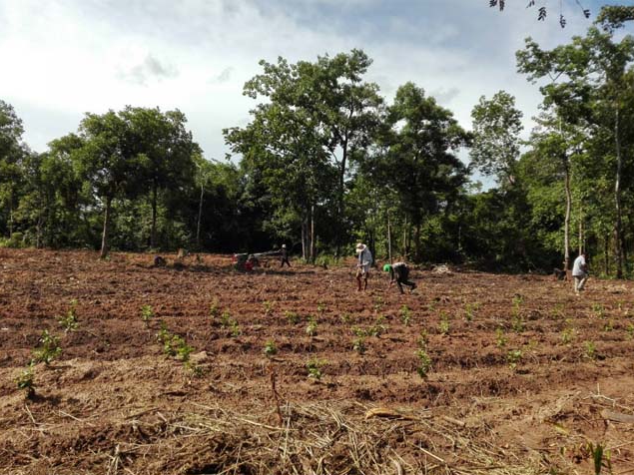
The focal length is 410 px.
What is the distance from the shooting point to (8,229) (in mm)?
34095

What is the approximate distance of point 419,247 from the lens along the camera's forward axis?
31681 millimetres

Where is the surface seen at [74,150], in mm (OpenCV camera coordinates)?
(-10201, -3677, 17378)

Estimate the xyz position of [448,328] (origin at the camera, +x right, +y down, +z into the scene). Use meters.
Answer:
(2.70, 1.87, 8.49)

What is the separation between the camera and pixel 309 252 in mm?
29015

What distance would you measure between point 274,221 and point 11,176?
19.0 m

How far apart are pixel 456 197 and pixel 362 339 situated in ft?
78.0

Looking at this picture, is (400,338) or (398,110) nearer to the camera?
(400,338)

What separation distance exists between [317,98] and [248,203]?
15249mm

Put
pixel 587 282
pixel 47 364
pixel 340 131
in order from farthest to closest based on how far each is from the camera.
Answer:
pixel 340 131
pixel 587 282
pixel 47 364

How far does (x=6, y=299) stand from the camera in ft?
32.4

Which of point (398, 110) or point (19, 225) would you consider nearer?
point (398, 110)

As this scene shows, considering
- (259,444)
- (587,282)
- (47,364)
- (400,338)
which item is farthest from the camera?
(587,282)

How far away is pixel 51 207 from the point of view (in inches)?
1107

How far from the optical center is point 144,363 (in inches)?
230

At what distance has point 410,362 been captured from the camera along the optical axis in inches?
245

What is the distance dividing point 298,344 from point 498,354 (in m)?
3.31

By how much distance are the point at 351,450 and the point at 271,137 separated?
22944mm

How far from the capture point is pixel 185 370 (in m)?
5.53

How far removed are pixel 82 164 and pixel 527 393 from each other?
17.6 meters

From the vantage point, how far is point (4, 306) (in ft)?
29.7

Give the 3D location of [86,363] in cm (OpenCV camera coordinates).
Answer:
(-325, 178, 582)

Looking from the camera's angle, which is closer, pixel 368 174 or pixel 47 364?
pixel 47 364
